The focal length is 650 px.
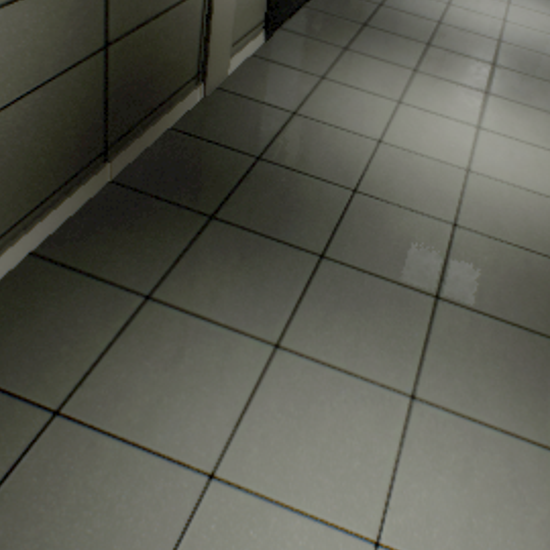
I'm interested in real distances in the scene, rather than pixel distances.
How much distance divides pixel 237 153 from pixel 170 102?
0.42 meters

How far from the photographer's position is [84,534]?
6.41 ft

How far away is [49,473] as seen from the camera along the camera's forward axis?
2.05 m

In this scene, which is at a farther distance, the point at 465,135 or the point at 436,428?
the point at 465,135

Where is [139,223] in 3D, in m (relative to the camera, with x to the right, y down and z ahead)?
(-0.54, -0.24, 2.78)

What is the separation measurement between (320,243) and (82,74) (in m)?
1.16

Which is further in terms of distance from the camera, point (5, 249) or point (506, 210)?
point (506, 210)

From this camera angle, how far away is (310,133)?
3406mm

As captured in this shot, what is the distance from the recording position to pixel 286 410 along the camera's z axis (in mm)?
2255

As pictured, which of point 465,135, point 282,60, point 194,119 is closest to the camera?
point 194,119

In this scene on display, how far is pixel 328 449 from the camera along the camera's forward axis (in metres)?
2.18

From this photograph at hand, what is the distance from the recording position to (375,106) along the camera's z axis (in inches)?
146

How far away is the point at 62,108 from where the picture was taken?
2.40 m

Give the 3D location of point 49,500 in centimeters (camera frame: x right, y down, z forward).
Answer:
(-57, 55, 200)

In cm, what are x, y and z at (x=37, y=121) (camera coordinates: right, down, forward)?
(-80, -55, 230)

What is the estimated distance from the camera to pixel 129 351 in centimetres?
235

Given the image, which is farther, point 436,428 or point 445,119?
point 445,119

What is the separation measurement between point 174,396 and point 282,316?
0.48m

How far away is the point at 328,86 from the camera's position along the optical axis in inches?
149

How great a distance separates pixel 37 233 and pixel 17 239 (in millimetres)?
99

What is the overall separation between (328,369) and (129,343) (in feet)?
2.22

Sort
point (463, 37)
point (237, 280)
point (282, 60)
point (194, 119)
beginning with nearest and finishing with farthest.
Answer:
point (237, 280) → point (194, 119) → point (282, 60) → point (463, 37)

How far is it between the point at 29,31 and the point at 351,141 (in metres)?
1.79
